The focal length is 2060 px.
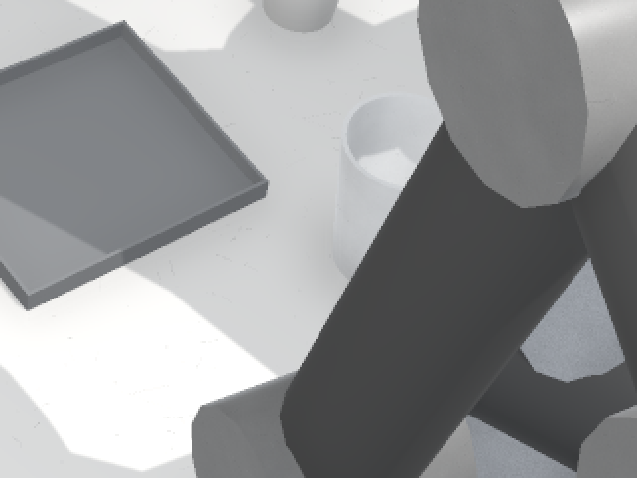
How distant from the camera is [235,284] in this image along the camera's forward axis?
3.916 feet

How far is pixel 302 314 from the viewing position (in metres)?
1.187

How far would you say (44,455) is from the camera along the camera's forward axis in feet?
3.615

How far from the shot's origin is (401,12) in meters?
1.359

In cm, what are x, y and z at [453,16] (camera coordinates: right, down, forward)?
(4.2, -6.9, 64.0)

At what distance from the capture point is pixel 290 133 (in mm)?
1275

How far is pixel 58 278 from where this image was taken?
3.802 feet

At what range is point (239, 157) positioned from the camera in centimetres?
124.2

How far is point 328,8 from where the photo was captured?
132.3cm

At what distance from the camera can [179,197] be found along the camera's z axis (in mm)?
1225
